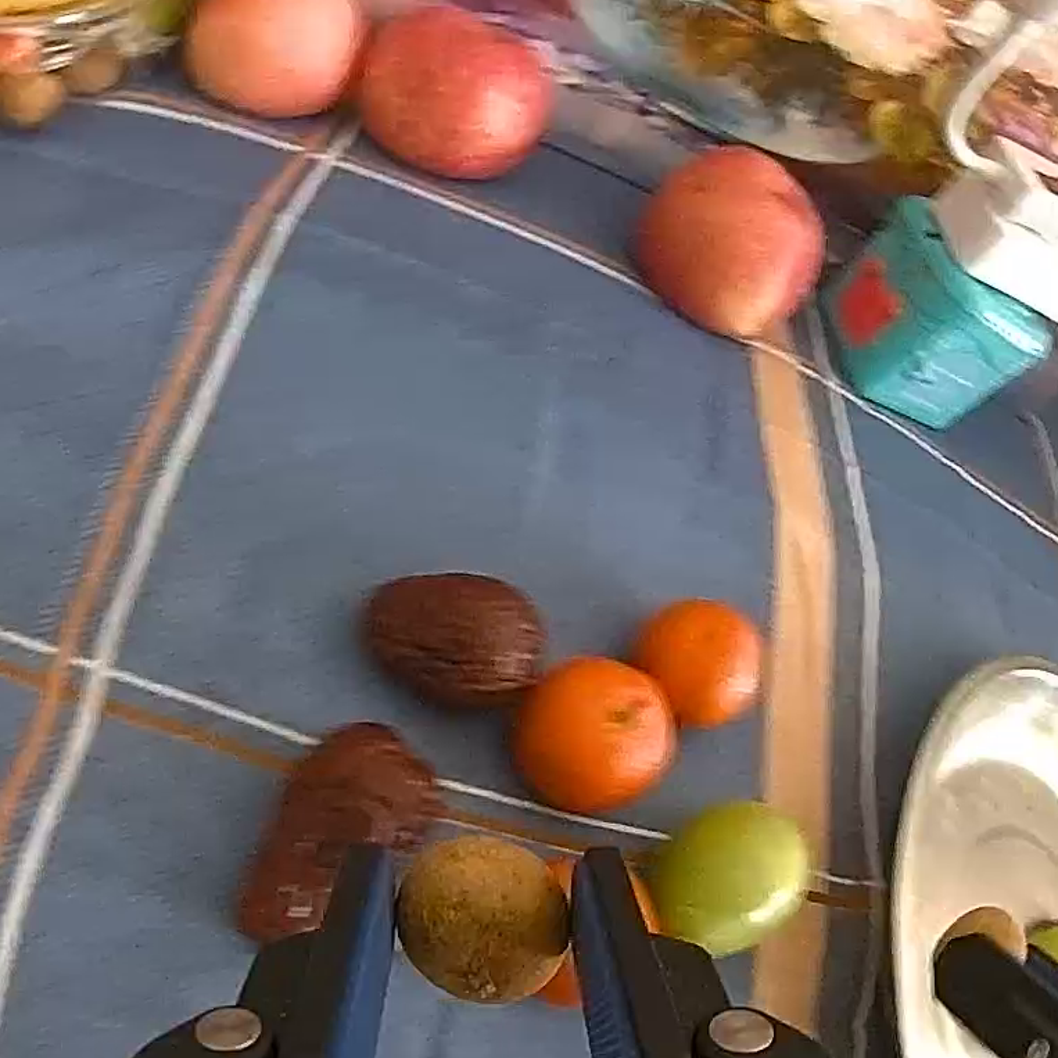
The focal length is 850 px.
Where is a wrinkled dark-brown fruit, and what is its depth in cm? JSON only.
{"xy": [461, 639], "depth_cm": 19.6}
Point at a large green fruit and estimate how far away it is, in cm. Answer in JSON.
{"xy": [731, 871], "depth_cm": 18.9}
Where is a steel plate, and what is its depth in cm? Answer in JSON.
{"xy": [1030, 803], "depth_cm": 28.9}
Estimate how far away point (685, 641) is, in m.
0.22
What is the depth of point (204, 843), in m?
0.18
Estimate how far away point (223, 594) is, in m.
0.20
